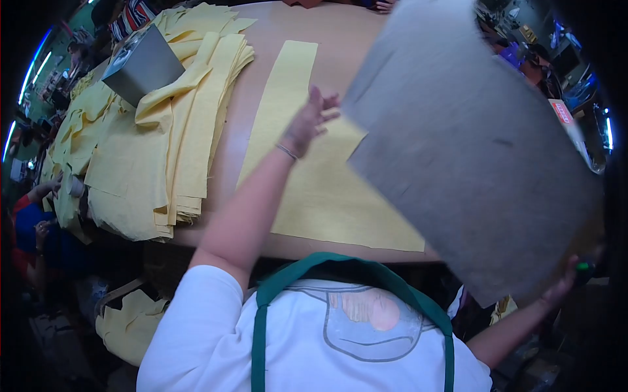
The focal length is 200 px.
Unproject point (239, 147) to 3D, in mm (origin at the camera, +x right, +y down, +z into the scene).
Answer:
(-155, -112, 403)

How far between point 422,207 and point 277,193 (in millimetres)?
204

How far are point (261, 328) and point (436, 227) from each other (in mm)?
246

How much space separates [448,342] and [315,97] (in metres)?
0.348

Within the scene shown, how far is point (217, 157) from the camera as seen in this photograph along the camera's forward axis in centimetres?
39.9

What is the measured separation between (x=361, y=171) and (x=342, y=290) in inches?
6.90

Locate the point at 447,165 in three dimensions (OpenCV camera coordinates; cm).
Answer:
(16.5, -4.3, 20.2)

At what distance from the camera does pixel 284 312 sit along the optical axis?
15.4 cm

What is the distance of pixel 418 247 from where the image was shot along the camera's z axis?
0.368m

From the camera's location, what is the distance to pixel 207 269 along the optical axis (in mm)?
203

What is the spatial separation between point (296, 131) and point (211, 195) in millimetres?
237

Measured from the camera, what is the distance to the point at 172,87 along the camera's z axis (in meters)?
0.318

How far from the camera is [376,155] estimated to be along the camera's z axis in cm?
26.8

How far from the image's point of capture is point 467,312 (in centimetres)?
39.9

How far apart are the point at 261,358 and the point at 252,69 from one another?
58.2 cm

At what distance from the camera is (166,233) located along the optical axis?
329 millimetres

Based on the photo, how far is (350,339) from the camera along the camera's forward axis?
0.144m

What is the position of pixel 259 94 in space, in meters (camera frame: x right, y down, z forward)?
(-0.126, -0.253, 0.424)
